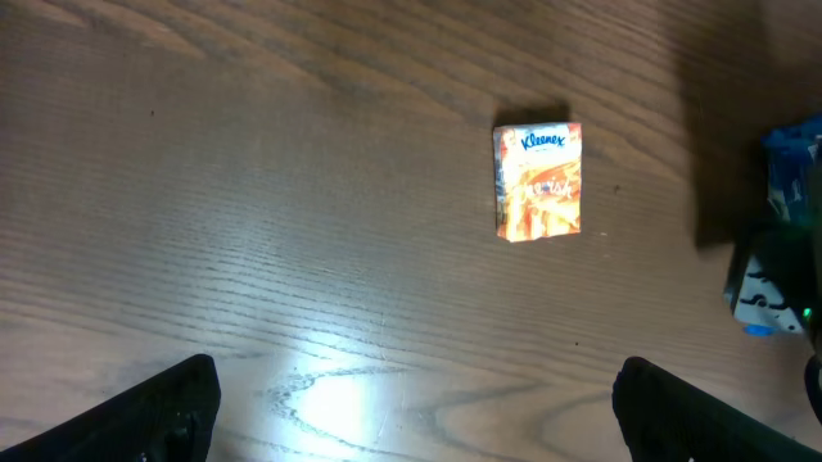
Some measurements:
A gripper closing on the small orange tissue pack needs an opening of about 2.2 in.
